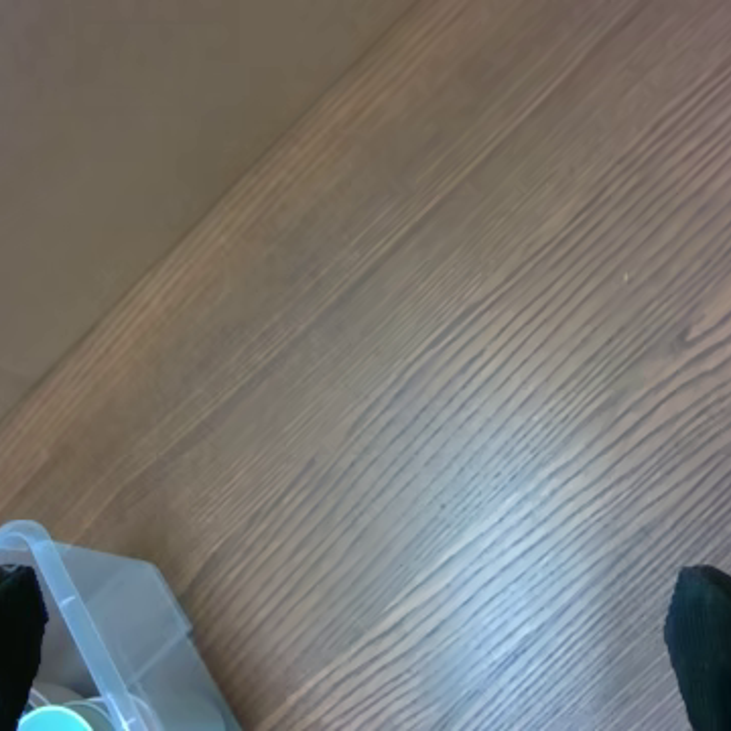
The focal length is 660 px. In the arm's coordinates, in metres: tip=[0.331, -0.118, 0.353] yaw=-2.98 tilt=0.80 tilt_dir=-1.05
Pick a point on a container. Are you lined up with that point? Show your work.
Container: at (118, 652)
Spot straight below the gripper: (546, 581)
Gap right in the image ≈ -0.239 m
Gap up in the image ≈ -0.041 m
Image right, in the arm's axes = (cos(yaw), sin(yaw)) = (cos(-2.98), sin(-2.98)) = (-0.987, -0.161)
Image up, in the arm's axes = (-sin(yaw), cos(yaw)) = (0.161, -0.987)
Move = gap right × image right + gap up × image up = -0.239 × (-0.987, -0.161) + (-0.041) × (0.161, -0.987) = (0.229, 0.079) m
New position = tip + move = (0.331, -0.118) + (0.229, 0.079) = (0.560, -0.039) m
Distance to move = √(0.229² + 0.079²) = 0.242 m
Lined up (within 0.02 m)? 0.242 ≥ 0.02, so no
